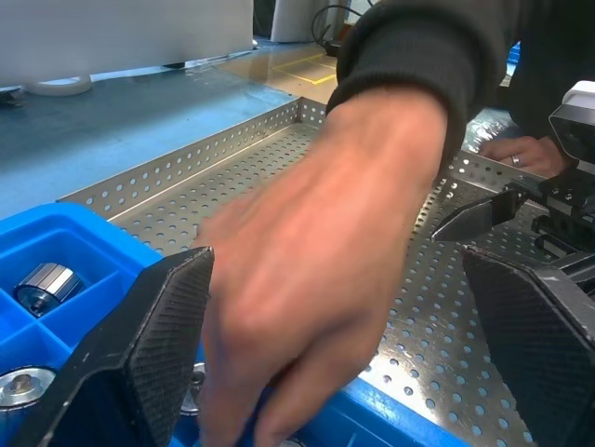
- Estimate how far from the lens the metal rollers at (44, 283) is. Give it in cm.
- 21.6 cm
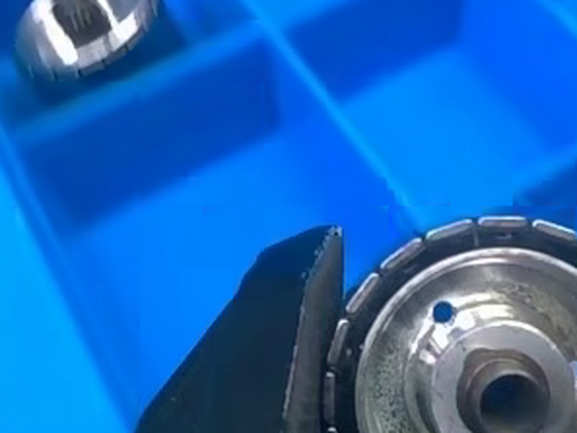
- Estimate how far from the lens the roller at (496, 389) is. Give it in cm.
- 7.5 cm
